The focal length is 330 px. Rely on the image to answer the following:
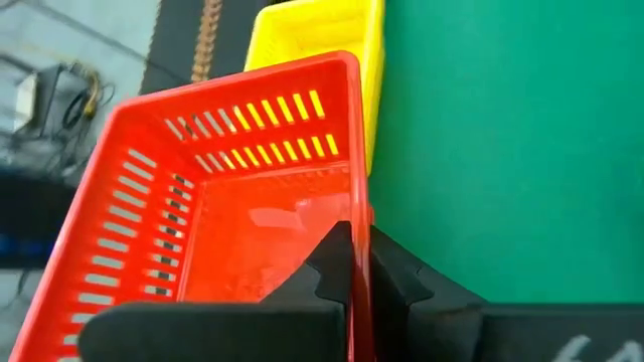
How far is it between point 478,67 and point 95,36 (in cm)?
281.3

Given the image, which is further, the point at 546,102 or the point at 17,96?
the point at 17,96

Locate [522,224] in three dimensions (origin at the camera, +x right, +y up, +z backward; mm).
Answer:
(139, -28, -226)

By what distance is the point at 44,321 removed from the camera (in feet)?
0.391

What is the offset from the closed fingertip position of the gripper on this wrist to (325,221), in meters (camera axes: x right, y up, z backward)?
(-0.010, 0.001, -0.051)

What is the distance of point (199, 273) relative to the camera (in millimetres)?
169

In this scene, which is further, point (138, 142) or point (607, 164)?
point (607, 164)

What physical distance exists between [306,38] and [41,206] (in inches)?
80.03

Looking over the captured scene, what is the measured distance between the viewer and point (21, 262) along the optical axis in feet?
5.366

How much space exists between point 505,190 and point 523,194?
1.2 centimetres

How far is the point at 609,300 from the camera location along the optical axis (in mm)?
197

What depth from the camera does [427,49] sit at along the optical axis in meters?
0.293

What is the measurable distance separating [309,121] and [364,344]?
10.3 centimetres

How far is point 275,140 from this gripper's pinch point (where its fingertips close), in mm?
77

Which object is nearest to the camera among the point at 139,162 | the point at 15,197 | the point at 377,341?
the point at 377,341

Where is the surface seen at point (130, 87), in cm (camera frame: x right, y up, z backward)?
(-115.4, 57.3, -191.9)

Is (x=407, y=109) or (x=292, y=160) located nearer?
(x=292, y=160)

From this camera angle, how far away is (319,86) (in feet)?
0.450

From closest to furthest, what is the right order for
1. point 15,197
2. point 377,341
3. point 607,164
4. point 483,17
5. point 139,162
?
1. point 377,341
2. point 139,162
3. point 607,164
4. point 483,17
5. point 15,197

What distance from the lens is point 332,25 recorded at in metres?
0.289

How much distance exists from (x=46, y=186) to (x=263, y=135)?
211.3 centimetres

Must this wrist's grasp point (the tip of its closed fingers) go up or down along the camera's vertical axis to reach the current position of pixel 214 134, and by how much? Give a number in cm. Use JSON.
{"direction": "up", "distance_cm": 4.4}

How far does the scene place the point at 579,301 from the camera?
0.666ft

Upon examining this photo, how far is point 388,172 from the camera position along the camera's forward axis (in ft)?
0.913

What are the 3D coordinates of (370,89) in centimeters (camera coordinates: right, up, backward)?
(3.6, 7.3, -25.2)

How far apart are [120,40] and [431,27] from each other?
2460 millimetres

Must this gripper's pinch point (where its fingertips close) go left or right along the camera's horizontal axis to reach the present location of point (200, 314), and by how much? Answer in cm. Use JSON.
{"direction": "left", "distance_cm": 2.4}
